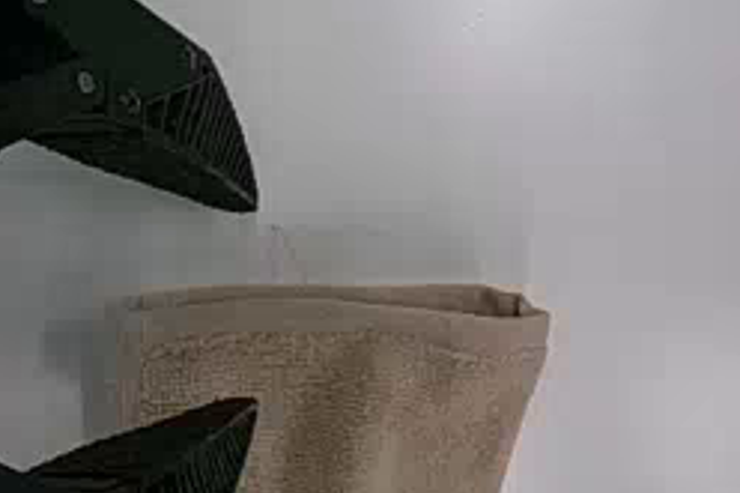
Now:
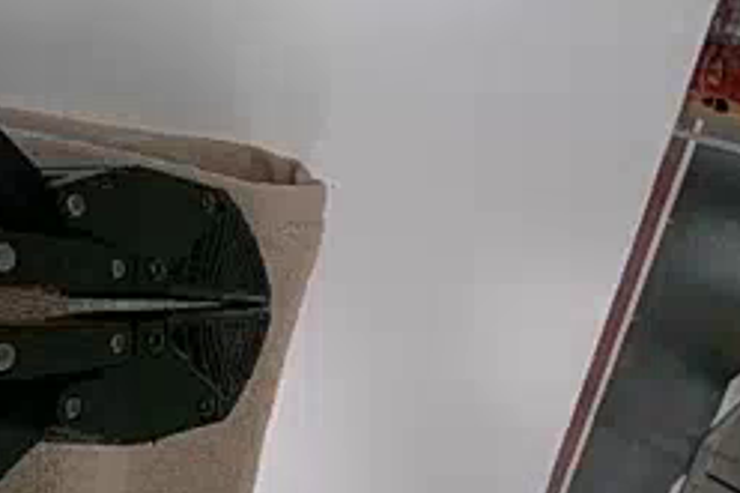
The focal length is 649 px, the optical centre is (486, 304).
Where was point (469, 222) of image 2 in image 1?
[663, 265]
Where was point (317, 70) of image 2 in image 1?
[530, 128]
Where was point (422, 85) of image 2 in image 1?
[617, 135]
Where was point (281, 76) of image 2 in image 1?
[501, 135]
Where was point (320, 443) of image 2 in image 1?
[532, 485]
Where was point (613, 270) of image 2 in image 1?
out of view
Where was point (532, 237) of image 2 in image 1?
[721, 280]
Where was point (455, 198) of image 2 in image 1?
[648, 242]
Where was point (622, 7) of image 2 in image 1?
out of view
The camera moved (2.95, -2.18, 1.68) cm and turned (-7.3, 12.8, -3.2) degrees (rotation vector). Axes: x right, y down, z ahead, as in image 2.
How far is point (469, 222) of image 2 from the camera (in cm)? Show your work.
In image 1: (663, 265)
Lens distortion: small
Corrected for the turn = (663, 265) rotated by (7.3, -12.8, 3.2) degrees = (519, 189)
Shift in x = 519 - 469 = 50 px
Pixels from centre = 519 - 486 = 33 px
Depth = (focal length * move right - pixels from centre * move ahead) / shift = (649 * 2.95 - 33 * 1.68) / 50 = (1914.55 - 55.44) / 50 = 1859.11 / 50 = 37.2 cm
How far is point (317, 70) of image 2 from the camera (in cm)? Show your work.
In image 1: (530, 128)
Lens distortion: small
Corrected for the turn = (530, 128) rotated by (7.3, -12.8, 3.2) degrees = (395, 32)
Shift in x = 395 - 317 = 78 px
Pixels from centre = 395 - 486 = -91 px
Depth = (focal length * move right - pixels from centre * move ahead) / shift = (649 * 2.95 - (-91) * 1.68) / 78 = (1914.55 - (-152.88)) / 78 = 2067.43 / 78 = 26.5 cm
